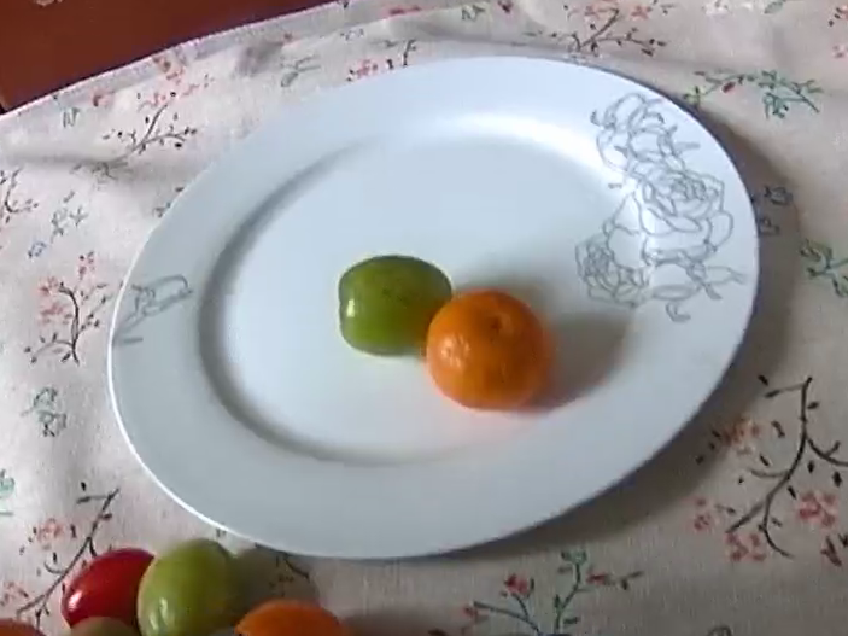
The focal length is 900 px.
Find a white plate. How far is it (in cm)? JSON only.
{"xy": [566, 187], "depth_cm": 28.1}
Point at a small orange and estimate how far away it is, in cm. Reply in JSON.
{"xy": [492, 351], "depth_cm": 22.2}
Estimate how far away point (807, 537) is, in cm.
19.4
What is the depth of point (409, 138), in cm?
31.5
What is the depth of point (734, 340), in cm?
21.9
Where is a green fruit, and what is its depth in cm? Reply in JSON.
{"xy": [391, 296], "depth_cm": 24.1}
